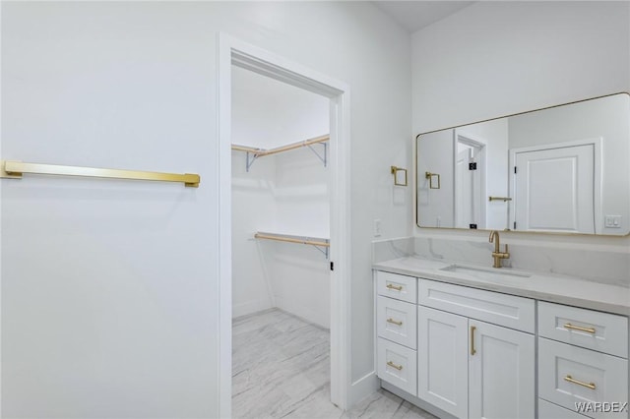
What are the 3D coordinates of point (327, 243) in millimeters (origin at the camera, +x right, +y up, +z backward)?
(113, -313, -2773)

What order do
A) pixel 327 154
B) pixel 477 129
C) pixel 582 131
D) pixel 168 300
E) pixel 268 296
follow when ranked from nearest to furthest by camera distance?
pixel 168 300 → pixel 582 131 → pixel 477 129 → pixel 327 154 → pixel 268 296

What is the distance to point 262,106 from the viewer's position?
139 inches

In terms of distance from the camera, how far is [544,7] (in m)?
1.82

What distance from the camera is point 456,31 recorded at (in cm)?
220

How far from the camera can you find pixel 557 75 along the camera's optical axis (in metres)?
1.77

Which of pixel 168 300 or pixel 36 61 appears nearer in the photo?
pixel 36 61

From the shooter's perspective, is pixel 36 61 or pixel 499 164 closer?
pixel 36 61

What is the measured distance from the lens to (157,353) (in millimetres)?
1159

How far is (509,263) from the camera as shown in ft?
6.43

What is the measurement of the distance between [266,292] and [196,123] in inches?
108

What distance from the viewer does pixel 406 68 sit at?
2393 millimetres

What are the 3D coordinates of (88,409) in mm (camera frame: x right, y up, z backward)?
(-768, -678, -1020)

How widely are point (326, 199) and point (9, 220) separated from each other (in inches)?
95.3

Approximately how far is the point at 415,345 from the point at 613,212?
4.21 feet

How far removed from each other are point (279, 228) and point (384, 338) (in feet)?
6.42

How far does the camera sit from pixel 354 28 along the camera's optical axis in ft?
6.44

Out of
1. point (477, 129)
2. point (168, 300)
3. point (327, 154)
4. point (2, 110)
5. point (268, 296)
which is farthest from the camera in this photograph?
point (268, 296)

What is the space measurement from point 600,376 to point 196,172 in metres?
1.87

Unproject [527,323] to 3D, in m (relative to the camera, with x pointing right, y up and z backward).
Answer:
(1.00, -0.54, -1.42)

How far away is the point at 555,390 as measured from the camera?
1347 mm

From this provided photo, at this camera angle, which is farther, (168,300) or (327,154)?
(327,154)

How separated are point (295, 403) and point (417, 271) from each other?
1.15 m
